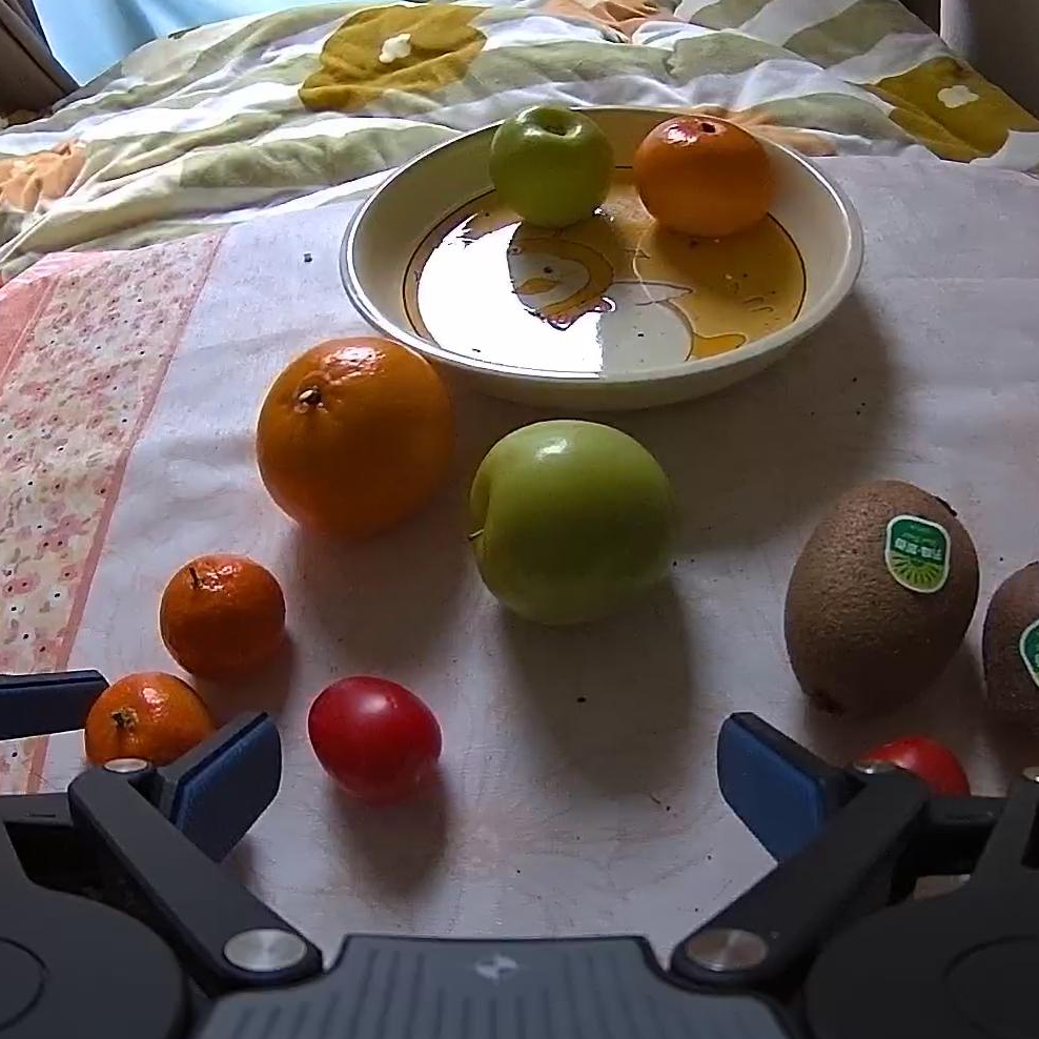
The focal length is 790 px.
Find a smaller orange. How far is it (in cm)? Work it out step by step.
Location: (221, 605)
Edge pixels: (222, 554), (222, 678)
Span in pixels = 678 - 554 = 124 px
Physical span ~ 3.5 cm
Depth = focal length * physical span / span in pixels = 790 * 3.5 / 124 = 22.3 cm
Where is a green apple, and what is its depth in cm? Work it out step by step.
Location: (572, 505)
Edge pixels: (473, 522), (675, 522)
Span in pixels = 675 - 473 = 202 px
Physical span ~ 5.1 cm
Depth = focal length * physical span / span in pixels = 790 * 5.1 / 202 = 19.9 cm
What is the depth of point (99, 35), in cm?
124.4
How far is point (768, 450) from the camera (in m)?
0.241
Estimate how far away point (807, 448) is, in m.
0.239
